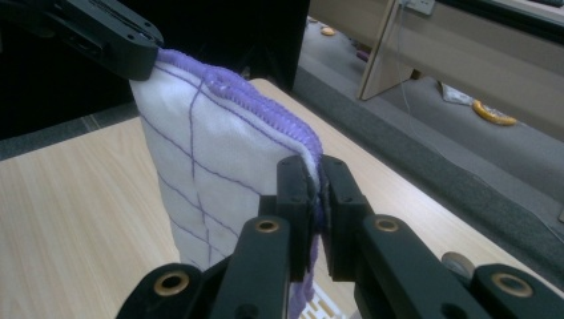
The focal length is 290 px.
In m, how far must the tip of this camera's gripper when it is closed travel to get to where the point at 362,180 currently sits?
0.405

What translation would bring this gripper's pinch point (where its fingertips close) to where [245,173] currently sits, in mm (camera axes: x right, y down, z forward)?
(-24, -1, 7)

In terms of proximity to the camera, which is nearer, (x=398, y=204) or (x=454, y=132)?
(x=398, y=204)

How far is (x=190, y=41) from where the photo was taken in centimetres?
123.8

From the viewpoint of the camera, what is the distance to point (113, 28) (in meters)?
0.128

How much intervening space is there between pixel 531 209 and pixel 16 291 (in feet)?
5.929

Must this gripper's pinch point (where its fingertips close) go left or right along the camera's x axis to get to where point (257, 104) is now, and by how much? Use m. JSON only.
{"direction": "left", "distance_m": 0.018}

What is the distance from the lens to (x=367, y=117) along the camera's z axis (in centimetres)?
173.9

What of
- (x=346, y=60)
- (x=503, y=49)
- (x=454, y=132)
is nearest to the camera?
(x=503, y=49)

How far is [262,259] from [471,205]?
1572mm

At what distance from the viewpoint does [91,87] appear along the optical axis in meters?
0.981

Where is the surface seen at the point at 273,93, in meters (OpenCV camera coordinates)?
(-0.018, -0.148, 0.653)

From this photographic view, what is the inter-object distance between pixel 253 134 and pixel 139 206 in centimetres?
36.5

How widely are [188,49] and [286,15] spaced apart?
463 mm

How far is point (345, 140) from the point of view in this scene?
22.25 inches

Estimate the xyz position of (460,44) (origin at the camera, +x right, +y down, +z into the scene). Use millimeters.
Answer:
(818, -525, 1309)

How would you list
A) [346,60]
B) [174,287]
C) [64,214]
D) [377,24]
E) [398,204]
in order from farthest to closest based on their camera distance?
[346,60], [377,24], [398,204], [64,214], [174,287]

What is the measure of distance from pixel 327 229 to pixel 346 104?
71.80 inches

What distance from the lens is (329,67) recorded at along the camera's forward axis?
2139 mm

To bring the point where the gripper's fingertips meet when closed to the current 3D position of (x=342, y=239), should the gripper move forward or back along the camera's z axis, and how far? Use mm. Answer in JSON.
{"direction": "back", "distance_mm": 38}

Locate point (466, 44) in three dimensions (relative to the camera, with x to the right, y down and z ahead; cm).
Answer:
(83.3, -51.9, 129.4)

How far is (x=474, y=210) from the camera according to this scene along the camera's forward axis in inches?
51.78

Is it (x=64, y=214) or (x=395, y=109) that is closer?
(x=64, y=214)

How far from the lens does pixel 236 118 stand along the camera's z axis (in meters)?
0.114

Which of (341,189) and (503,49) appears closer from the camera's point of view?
(341,189)

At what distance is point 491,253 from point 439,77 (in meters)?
1.264

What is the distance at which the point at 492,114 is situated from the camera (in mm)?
1827
